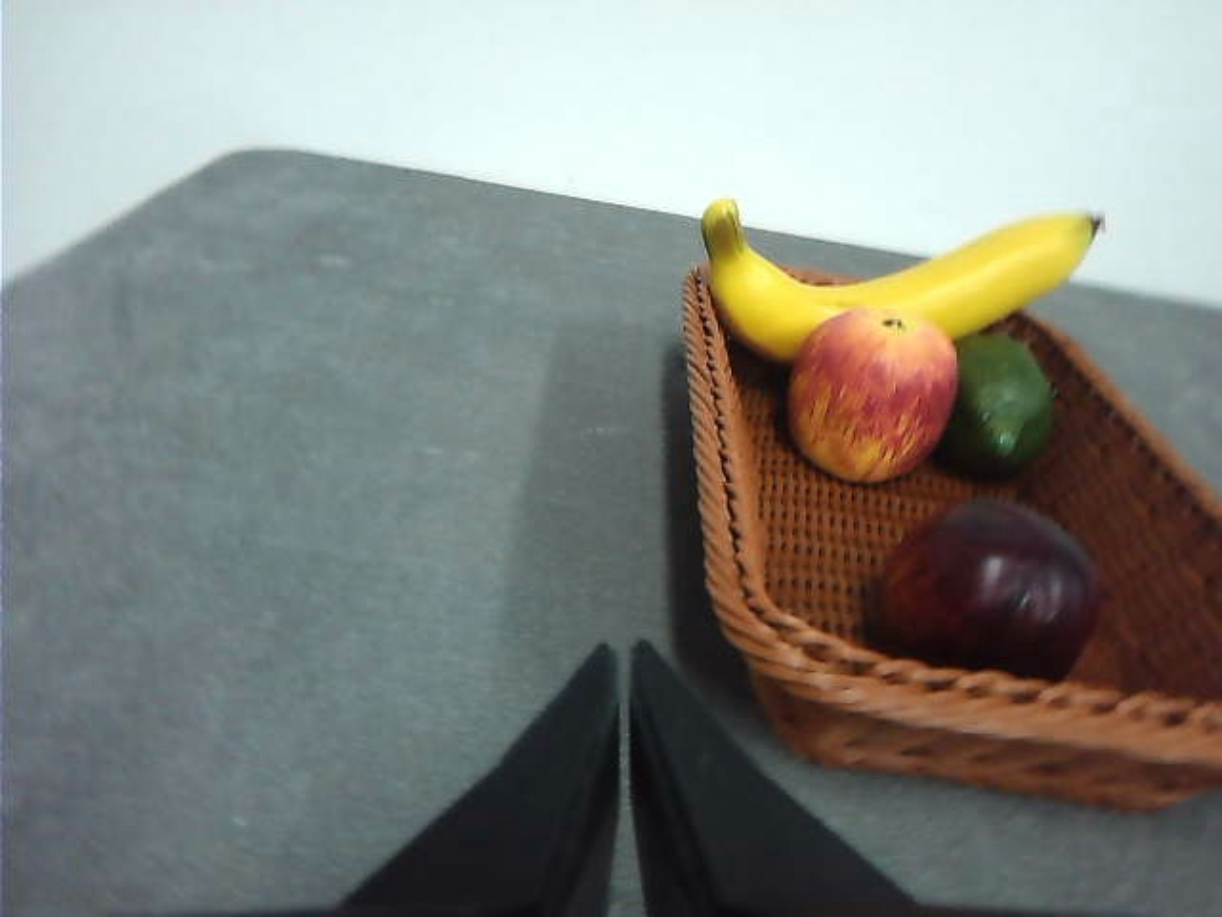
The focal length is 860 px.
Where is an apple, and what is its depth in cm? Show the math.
Pixel: (873, 392)
Edges: (855, 483), (887, 312)
Size in the image = √((887 − 855)² + (483 − 312)²) = 174 px
Actual size ≈ 7.4 cm
Distance = focal length × actual size ÷ size in the image = 860 × 7.4 ÷ 174 = 36.6 cm
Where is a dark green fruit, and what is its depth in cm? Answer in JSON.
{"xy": [997, 402], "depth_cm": 37.8}
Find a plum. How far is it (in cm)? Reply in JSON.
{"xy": [991, 587], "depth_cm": 25.3}
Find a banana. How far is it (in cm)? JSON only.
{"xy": [898, 287], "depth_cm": 41.9}
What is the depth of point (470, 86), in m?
0.671
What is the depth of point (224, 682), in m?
0.254
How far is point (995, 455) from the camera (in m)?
0.380
